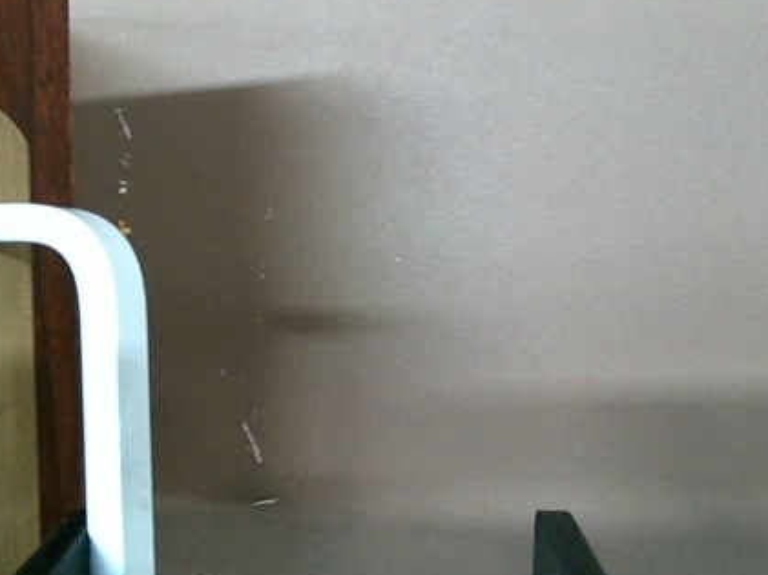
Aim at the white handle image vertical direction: Up.
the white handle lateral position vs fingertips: Left by 1.7 inches.
